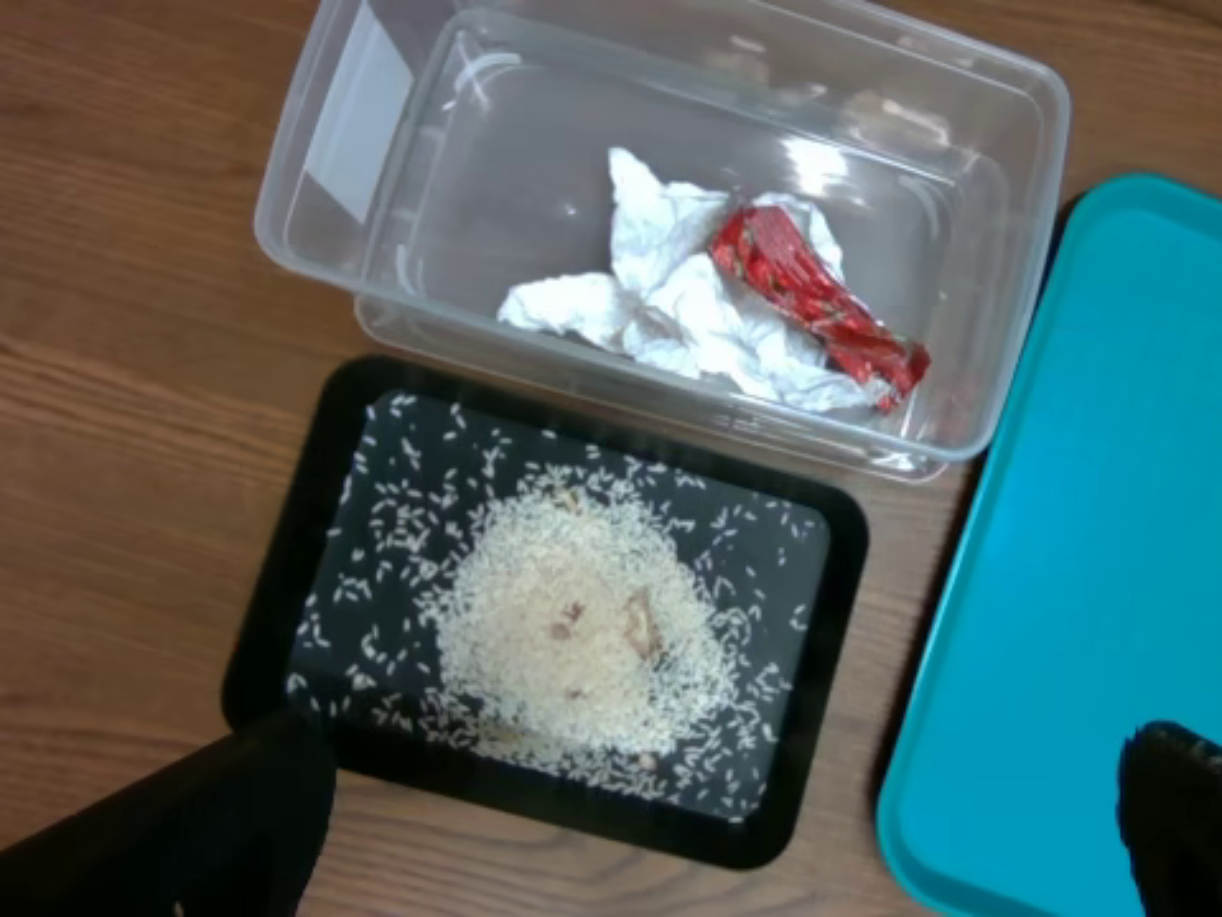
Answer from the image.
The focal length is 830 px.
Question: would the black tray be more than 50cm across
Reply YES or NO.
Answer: NO

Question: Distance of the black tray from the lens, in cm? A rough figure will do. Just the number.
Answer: 42

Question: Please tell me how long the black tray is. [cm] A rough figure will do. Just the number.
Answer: 29

